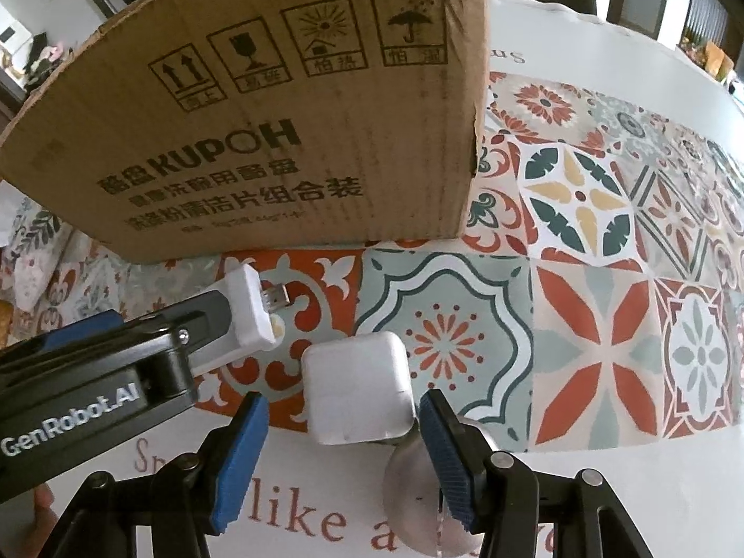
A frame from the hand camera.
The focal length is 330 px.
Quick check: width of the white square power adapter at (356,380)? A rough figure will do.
4cm
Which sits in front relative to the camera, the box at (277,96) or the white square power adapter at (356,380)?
The box
